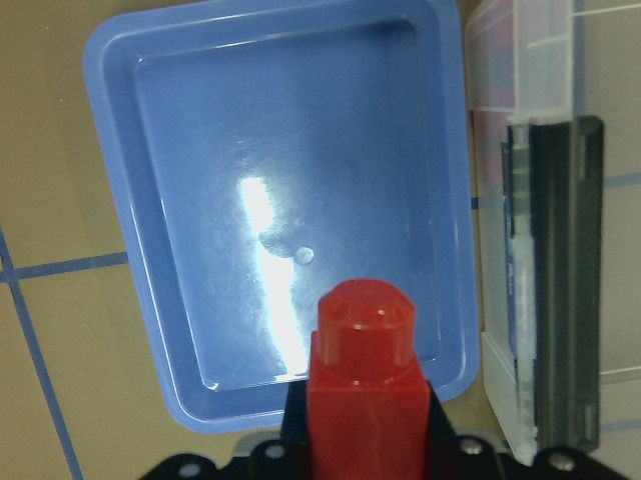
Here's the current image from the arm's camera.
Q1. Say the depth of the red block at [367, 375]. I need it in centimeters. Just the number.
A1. 12.2

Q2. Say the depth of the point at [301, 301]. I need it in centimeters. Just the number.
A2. 42.7

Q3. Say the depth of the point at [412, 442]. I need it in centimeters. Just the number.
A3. 12.3

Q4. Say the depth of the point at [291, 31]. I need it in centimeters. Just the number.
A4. 36.1

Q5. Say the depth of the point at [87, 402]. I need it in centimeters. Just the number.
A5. 45.0

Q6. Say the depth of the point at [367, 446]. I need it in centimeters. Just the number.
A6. 12.2

